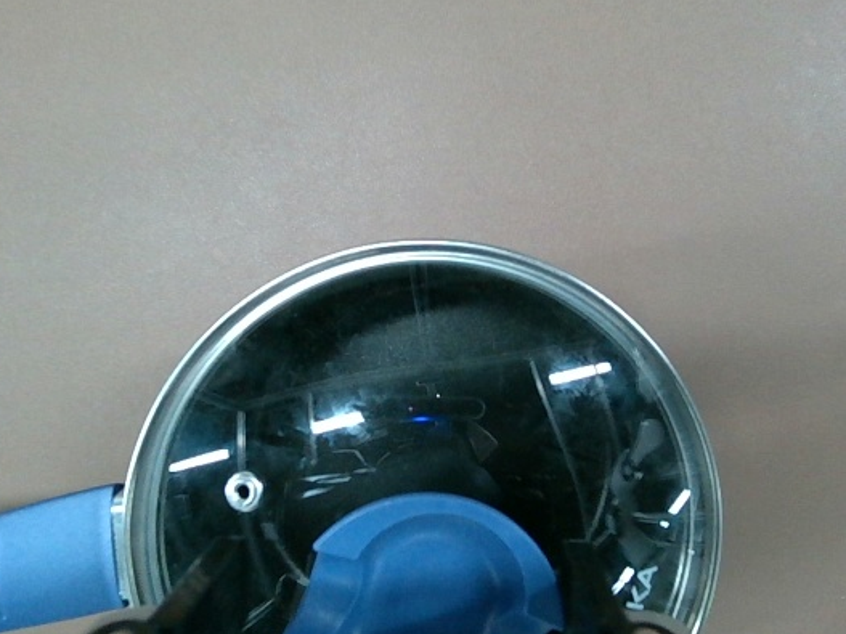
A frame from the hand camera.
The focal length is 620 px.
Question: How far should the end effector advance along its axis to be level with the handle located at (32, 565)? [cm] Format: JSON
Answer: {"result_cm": 1.4}

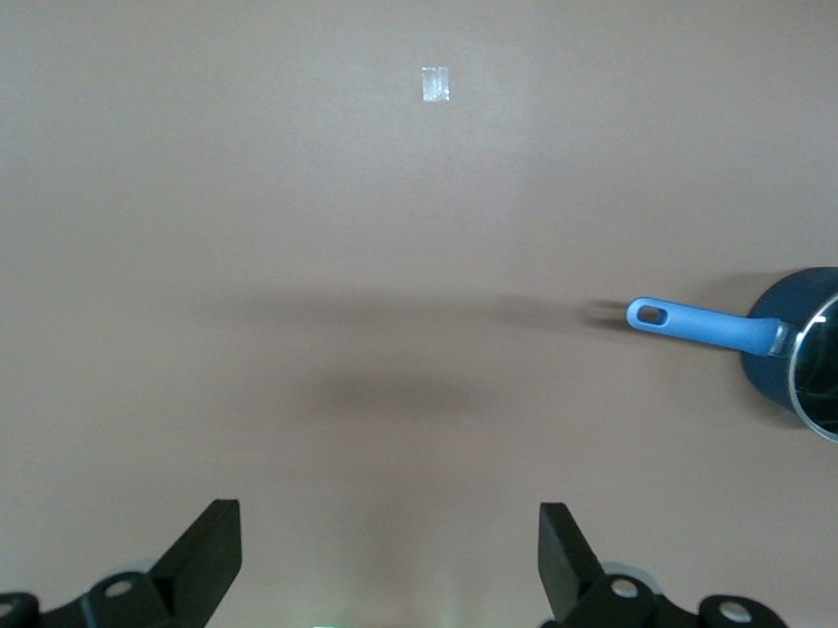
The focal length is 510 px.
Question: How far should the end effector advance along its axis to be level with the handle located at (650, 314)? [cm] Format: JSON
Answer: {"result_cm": 29.1}

